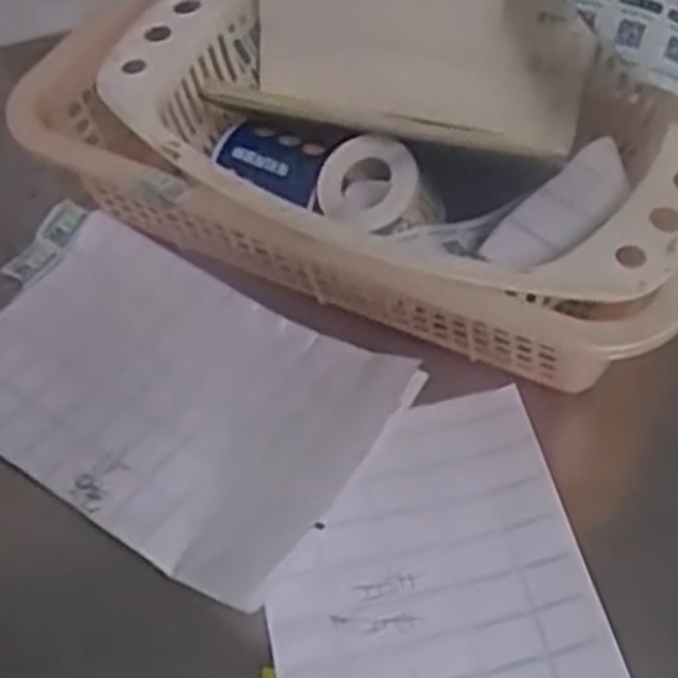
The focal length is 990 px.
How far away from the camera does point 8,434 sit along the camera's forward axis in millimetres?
484

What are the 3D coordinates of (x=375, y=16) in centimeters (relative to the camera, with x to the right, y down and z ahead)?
(1.9, -16.6, 50.2)

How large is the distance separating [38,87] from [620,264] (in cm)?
30.4

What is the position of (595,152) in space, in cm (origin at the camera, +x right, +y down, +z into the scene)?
(12.4, -9.0, 47.2)

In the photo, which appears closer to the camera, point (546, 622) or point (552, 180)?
point (546, 622)

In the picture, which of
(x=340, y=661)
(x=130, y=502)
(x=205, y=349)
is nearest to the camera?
(x=340, y=661)

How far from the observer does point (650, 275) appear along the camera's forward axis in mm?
413

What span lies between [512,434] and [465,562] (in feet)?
0.22

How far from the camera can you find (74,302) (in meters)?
0.53

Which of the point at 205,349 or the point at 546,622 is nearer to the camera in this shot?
the point at 546,622

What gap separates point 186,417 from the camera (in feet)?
1.60

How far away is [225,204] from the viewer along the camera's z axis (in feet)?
1.50

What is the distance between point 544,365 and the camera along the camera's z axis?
18.25 inches

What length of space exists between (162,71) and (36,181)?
0.12 meters

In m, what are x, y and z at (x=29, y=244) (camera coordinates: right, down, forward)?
(-0.170, -0.052, 0.549)

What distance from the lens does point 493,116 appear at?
0.53 metres

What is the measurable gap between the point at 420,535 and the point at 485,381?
0.289 ft

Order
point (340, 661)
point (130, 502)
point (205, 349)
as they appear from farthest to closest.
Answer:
point (205, 349)
point (130, 502)
point (340, 661)

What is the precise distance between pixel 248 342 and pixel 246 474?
0.252 ft

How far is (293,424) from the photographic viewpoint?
0.47 metres

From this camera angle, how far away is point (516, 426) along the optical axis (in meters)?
0.48

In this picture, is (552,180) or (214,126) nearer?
(552,180)

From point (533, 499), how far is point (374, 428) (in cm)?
8.1
